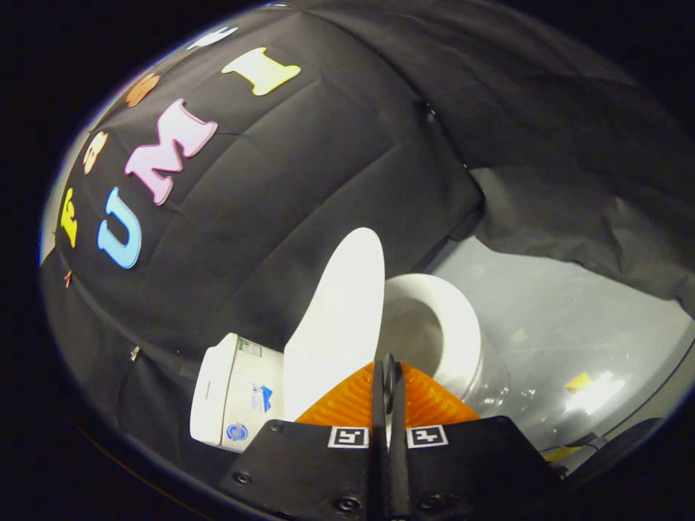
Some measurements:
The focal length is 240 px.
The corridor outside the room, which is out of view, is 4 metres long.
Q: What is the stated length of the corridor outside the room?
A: The corridor is stated to be 4 metres long.
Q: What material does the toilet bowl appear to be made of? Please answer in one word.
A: Ceramic
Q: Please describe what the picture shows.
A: A wide-angle view from a gripper shows a white toilet with its lid raised, standing on a pale grey floor before black-draped walls bearing colourful letters.
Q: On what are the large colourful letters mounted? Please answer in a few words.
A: On the black wall covering
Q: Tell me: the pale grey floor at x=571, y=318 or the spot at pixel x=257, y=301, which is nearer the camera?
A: pale grey floor at x=571, y=318
